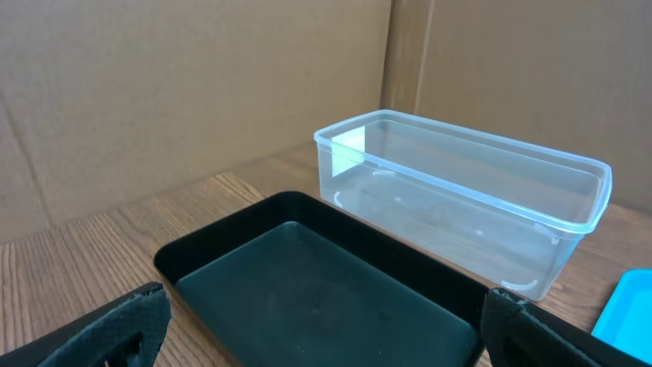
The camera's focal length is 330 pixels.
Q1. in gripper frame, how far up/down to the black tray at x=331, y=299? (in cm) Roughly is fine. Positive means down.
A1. 17

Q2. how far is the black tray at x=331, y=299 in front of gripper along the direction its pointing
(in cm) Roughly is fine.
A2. 17

